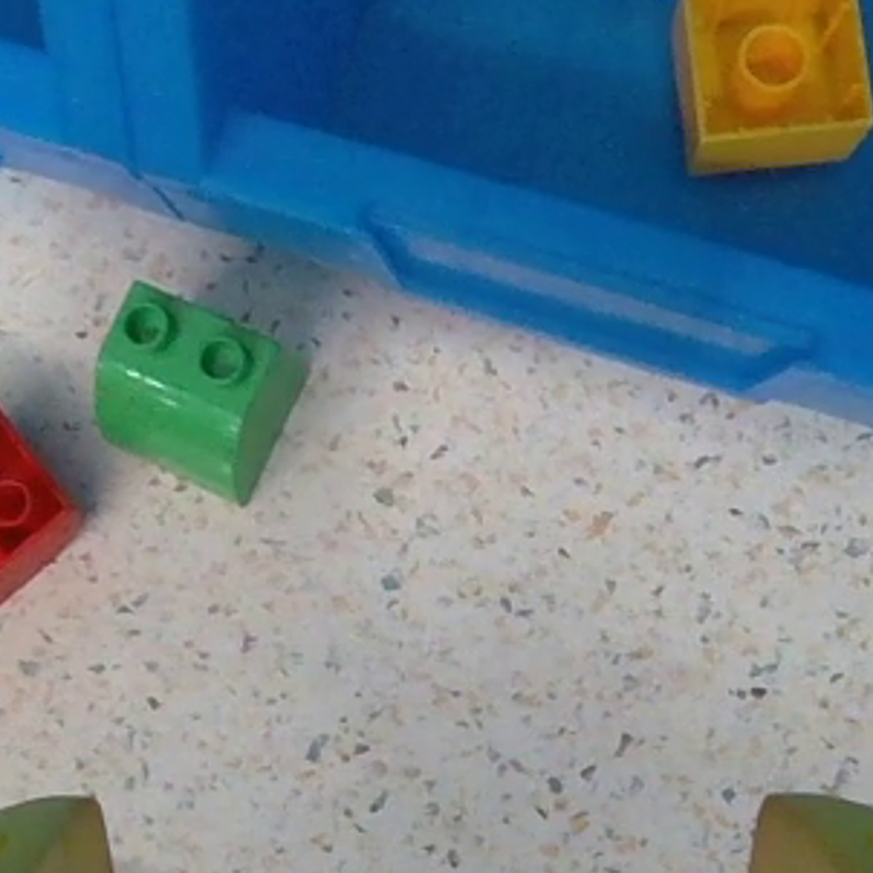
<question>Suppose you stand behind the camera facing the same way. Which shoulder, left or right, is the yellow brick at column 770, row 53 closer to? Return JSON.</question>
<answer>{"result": "right"}</answer>
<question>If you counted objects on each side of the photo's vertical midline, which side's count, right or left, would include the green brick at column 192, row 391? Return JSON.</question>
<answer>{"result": "left"}</answer>
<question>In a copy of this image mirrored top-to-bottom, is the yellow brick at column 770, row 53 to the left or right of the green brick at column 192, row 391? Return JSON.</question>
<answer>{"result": "right"}</answer>
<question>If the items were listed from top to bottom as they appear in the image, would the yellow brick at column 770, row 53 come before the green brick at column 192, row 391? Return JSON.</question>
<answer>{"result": "yes"}</answer>
